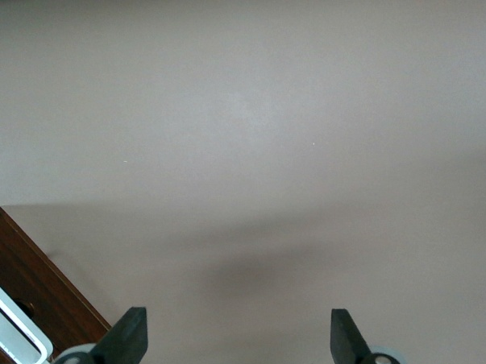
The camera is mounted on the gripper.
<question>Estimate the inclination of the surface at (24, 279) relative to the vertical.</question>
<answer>14°</answer>
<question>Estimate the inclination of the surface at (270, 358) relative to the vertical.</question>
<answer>90°</answer>
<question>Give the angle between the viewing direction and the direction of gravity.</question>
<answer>7°</answer>
